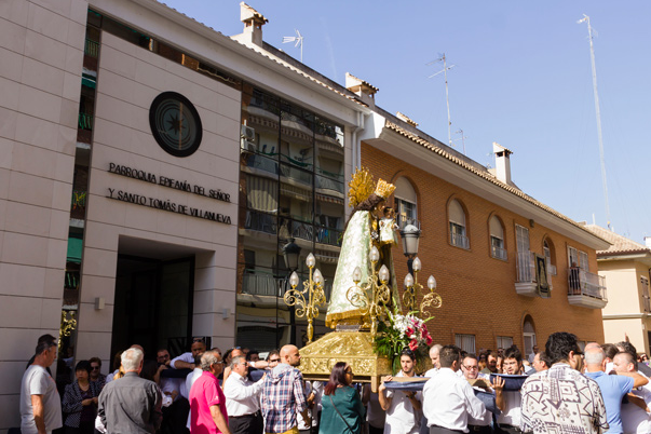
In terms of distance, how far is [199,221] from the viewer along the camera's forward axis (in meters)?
11.8

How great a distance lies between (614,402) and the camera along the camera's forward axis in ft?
17.4

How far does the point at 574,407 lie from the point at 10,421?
704cm

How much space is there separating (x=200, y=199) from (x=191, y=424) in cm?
596

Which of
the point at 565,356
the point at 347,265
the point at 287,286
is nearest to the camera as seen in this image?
the point at 565,356

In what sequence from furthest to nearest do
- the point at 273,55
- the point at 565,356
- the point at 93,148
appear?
the point at 273,55 > the point at 93,148 > the point at 565,356

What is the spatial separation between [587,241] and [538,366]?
2377 centimetres

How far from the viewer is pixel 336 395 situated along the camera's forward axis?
6597mm

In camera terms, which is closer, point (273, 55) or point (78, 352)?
point (78, 352)

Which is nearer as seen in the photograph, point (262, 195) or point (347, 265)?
point (347, 265)

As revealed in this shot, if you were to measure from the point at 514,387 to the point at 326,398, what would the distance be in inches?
81.1

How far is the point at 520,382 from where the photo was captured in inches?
277

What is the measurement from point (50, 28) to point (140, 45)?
2079 mm

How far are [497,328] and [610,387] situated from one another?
15682 millimetres

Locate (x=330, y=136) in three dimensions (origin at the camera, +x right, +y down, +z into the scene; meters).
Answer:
(0.13, -1.91, 15.47)

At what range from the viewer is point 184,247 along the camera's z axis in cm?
1167

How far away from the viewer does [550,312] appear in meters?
24.3

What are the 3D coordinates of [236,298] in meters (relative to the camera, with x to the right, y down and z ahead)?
(-1.67, 1.53, 12.34)

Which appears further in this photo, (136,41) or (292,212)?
(292,212)

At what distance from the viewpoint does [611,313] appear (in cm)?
3223

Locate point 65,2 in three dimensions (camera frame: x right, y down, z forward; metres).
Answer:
(-3.93, -3.24, 9.88)

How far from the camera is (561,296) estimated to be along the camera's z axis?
2559 centimetres

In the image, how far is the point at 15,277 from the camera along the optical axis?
28.6 ft
